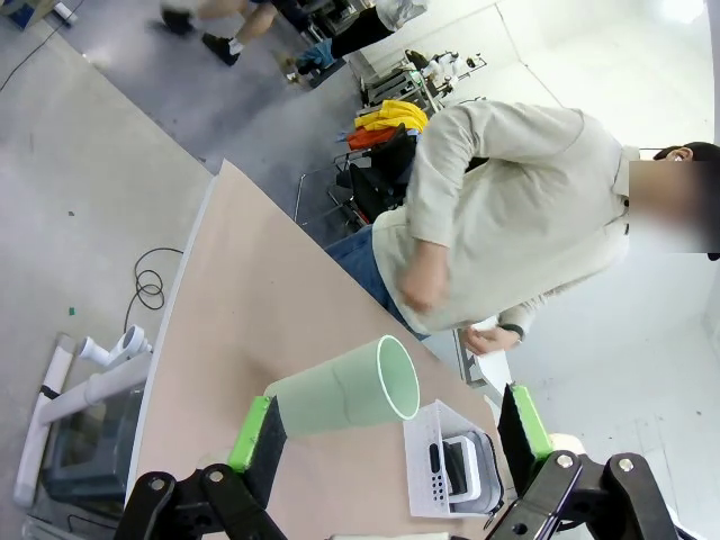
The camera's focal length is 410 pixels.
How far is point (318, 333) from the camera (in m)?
0.60
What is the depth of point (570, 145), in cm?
66.4
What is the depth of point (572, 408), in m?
3.39
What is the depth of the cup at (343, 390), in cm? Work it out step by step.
Actual size ≈ 7.5 cm
Edge pixels: (330, 359), (359, 426)
Apparent size = sqrt((359 - 330)^2 + (426 - 359)^2) = 73 px
Distance = focal length * actual size / apparent size = 410 * 7.5 / 73 = 42.1 cm
